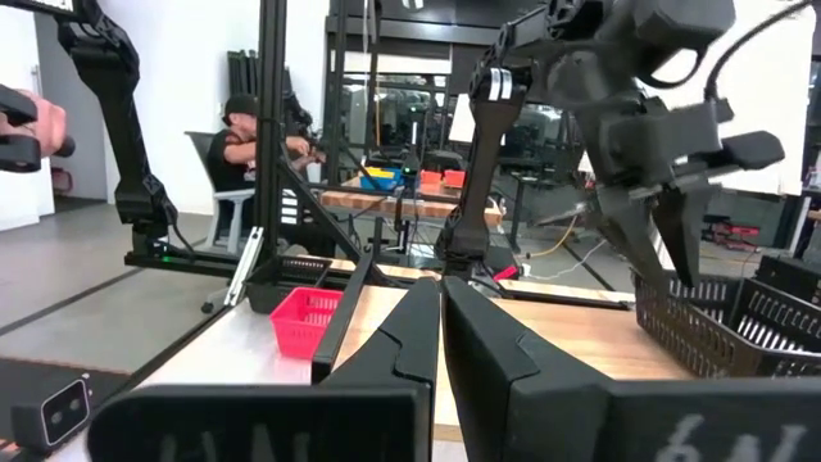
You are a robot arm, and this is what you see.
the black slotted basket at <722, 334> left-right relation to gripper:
right
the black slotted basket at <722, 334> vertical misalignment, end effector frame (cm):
10 down
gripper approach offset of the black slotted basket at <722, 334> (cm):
13
